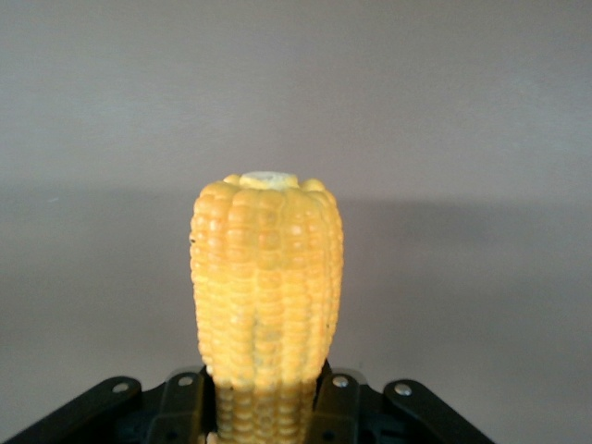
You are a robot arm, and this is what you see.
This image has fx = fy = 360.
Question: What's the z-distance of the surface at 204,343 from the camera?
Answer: About 12.1 cm.

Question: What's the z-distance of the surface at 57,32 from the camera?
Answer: About 25.5 cm.

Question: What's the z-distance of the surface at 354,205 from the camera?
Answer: About 26.9 cm.

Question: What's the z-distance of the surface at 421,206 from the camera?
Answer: About 26.8 cm.

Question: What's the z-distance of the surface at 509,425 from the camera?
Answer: About 29.7 cm.

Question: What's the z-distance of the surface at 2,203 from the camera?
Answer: About 28.0 cm.

